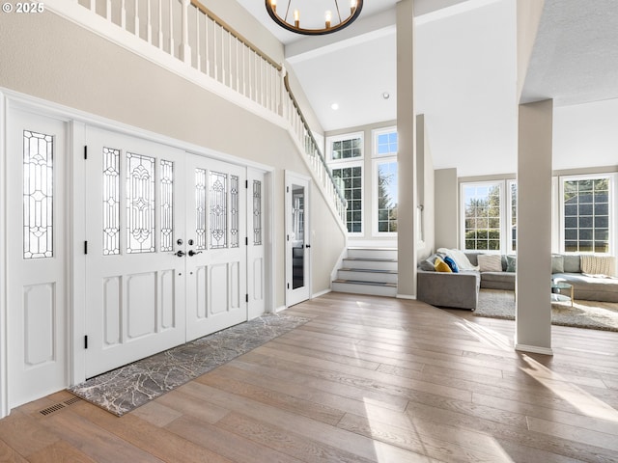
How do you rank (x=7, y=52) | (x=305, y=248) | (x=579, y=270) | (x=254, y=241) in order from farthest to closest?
1. (x=579, y=270)
2. (x=305, y=248)
3. (x=254, y=241)
4. (x=7, y=52)

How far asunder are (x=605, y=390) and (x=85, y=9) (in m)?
4.98

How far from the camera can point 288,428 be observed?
2.04 m

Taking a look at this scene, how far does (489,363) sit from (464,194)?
6.55 metres

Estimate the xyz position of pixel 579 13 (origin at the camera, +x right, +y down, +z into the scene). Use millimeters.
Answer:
(1468, -1180, 1796)

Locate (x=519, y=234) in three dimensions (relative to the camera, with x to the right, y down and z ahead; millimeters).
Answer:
(2118, 34, 3326)

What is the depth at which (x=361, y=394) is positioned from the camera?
2.47m

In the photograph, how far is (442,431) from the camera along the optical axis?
200cm

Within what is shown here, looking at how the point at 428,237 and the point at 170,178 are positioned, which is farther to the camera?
the point at 428,237

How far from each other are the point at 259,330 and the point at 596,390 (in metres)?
3.18

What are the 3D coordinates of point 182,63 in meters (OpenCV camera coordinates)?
(-1.32, -1.75, 3.44)

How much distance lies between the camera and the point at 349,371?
2.87 metres

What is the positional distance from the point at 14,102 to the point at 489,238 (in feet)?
29.6

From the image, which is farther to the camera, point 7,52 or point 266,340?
point 266,340

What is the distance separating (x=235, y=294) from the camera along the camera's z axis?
14.1 feet

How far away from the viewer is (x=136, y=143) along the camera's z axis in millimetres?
3094

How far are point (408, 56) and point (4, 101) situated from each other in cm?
555

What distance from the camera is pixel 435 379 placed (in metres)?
2.71

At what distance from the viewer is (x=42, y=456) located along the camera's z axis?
1.80 metres

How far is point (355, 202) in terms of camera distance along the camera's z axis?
28.9 ft

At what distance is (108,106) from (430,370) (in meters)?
3.55

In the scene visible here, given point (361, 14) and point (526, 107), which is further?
point (361, 14)

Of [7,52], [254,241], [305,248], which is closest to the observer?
[7,52]
